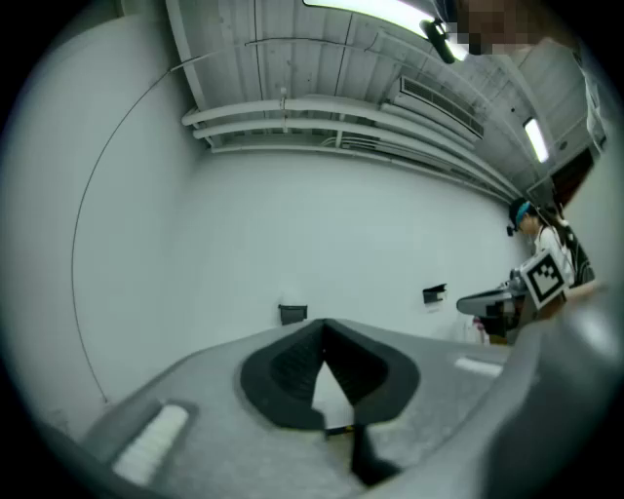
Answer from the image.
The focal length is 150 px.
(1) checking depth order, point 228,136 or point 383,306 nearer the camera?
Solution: point 383,306
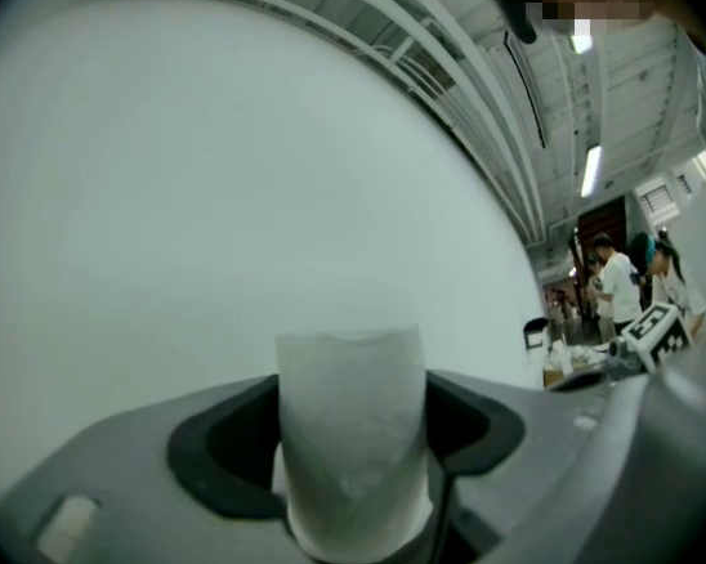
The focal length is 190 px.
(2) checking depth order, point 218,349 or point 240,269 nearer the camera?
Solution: point 218,349
